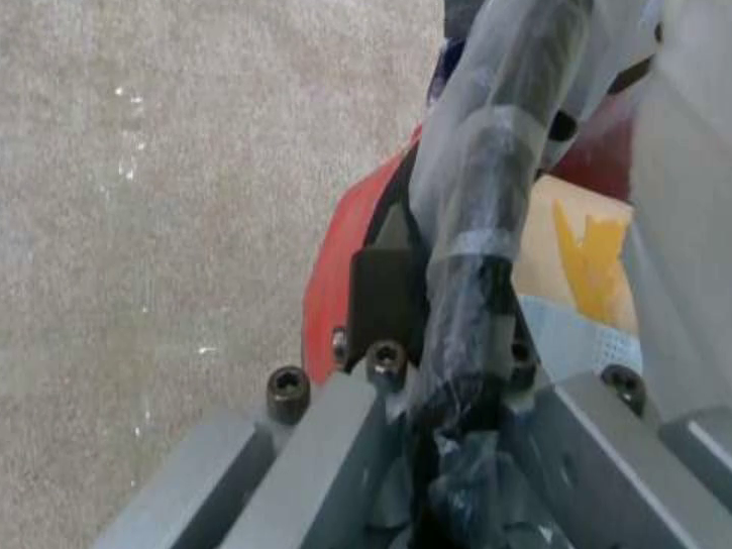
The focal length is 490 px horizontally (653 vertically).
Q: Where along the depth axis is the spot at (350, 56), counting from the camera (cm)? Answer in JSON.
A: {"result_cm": 57.3}
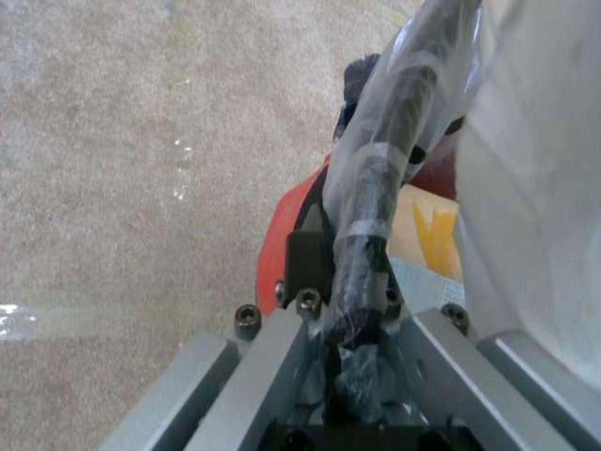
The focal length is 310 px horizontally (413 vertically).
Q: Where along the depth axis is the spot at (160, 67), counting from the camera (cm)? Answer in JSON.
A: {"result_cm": 45.6}
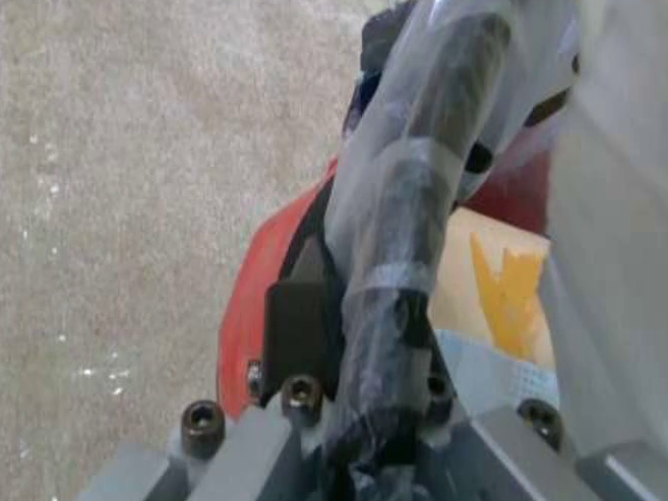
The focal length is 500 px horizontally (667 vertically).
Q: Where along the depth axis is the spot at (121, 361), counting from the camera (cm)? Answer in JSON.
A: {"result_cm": 42.5}
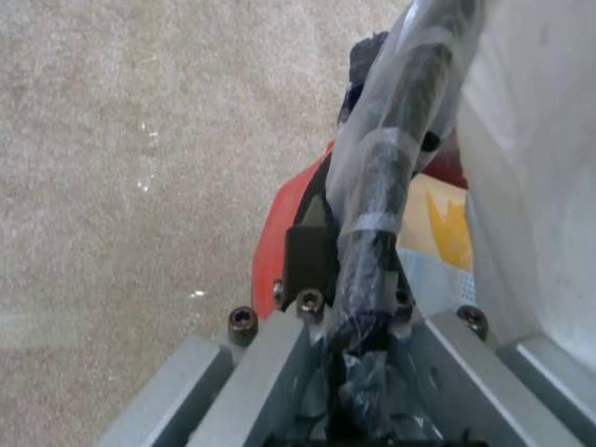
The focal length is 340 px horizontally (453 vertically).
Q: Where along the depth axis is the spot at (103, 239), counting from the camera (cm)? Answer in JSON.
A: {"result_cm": 36.8}
